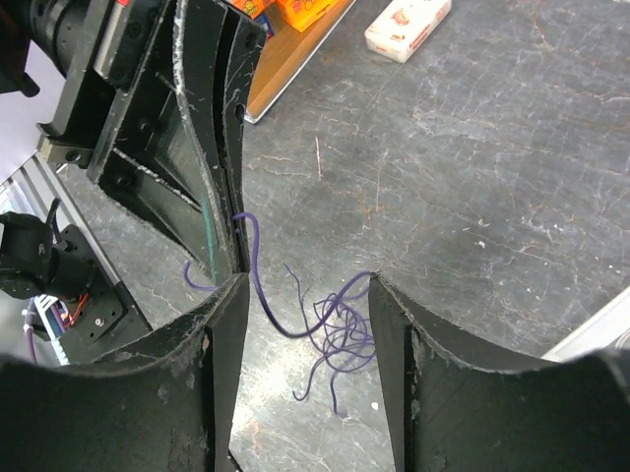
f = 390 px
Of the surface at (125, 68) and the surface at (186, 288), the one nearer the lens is the surface at (125, 68).
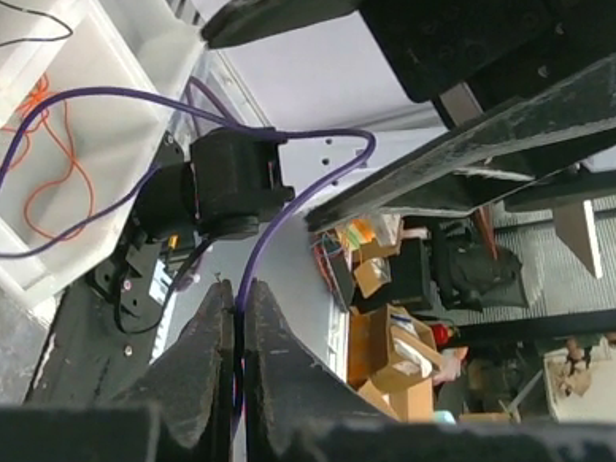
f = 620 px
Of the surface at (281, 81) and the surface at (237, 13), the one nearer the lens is the surface at (237, 13).
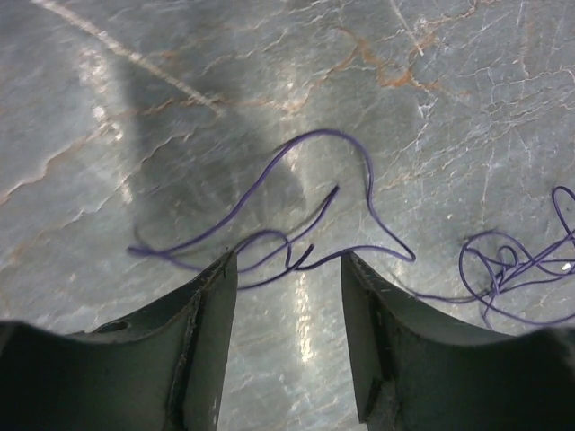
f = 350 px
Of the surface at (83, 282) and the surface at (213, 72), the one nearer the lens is the surface at (213, 72).
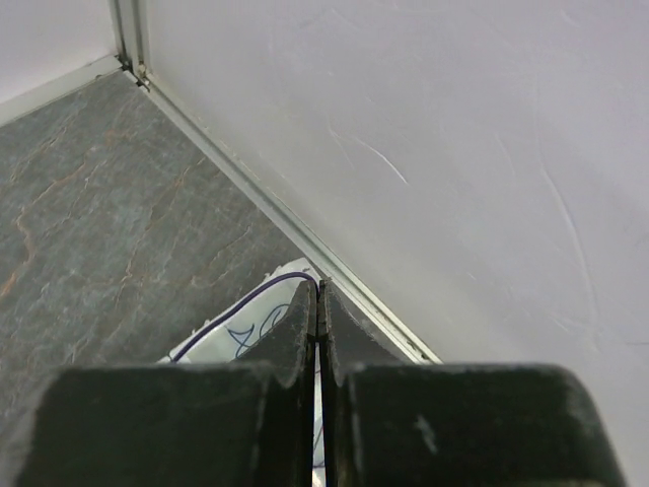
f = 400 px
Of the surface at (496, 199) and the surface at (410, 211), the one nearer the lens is the surface at (496, 199).
